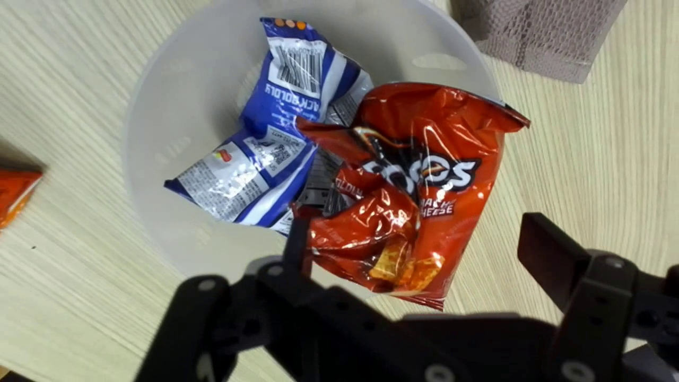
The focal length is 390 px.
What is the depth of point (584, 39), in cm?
28.2
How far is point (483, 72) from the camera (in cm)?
19.4
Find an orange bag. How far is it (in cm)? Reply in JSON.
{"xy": [17, 181], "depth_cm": 25.1}
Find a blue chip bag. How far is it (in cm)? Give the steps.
Position in the image: (244, 183)
Opposite edges: (224, 220), (328, 42)
Apparent span = √((328 − 224)² + (220 − 42)²) = 206 px
True span ≈ 12.0 cm
Distance = focal length × true span ÷ apparent span = 390 × 12.0 ÷ 206 = 22.7 cm
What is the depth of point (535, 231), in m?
0.146
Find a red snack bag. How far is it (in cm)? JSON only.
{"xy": [418, 147], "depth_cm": 18.9}
